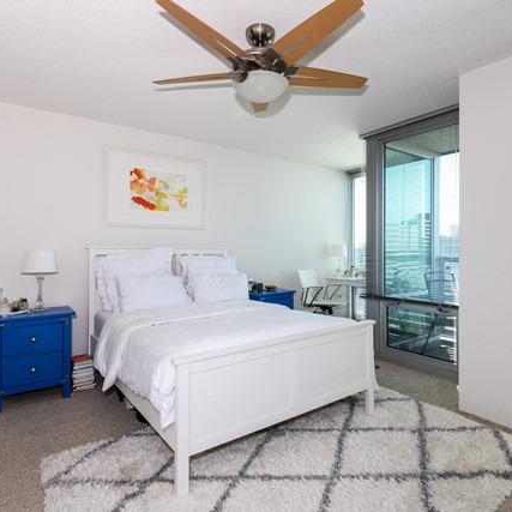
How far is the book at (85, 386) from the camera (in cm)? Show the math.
Edges: (72, 387), (96, 385)
True size ≈ 20.6 cm
Apparent size = √((96 - 72)² + (387 - 385)²) = 24 px
Focal length ≈ 340 px
Distance from the camera = focal length · true size / apparent size = 340 · 20.6 / 24 = 291.8 cm
